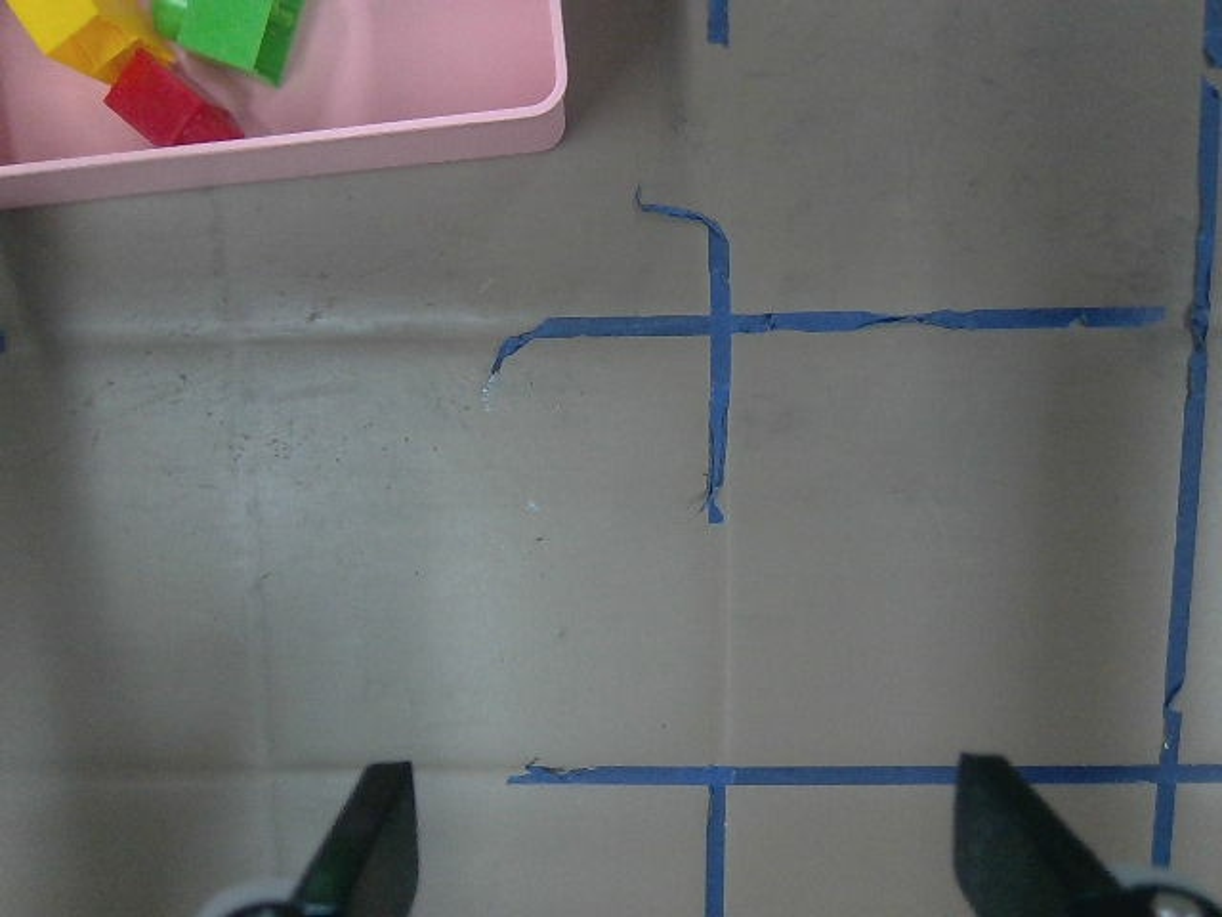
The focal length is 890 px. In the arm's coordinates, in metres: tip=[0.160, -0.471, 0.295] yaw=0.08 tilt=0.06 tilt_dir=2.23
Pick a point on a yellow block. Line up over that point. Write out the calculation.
Yellow block: at (90, 37)
Going straight down, the gripper lands at: (660, 535)
Gap right in the picture: about -0.248 m
Gap up in the picture: about 0.236 m
Picture right, in the arm's axes = (cos(yaw), sin(yaw)) = (cos(0.08), sin(0.08)) = (0.997, 0.080)
Picture up, in the arm's axes = (-sin(yaw), cos(yaw)) = (-0.080, 0.997)
Move = gap right * picture right + gap up * picture up = -0.248 * (0.997, 0.080) + 0.236 * (-0.080, 0.997) = (-0.266, 0.215) m
Goal = tip + move = (0.160, -0.471) + (-0.266, 0.215) = (-0.106, -0.256) m
Length of the move = sqrt((-0.266)^2 + 0.215^2) = 0.342 m
Lined up to begin with (within 0.02 m)? 0.342 >= 0.02, so no
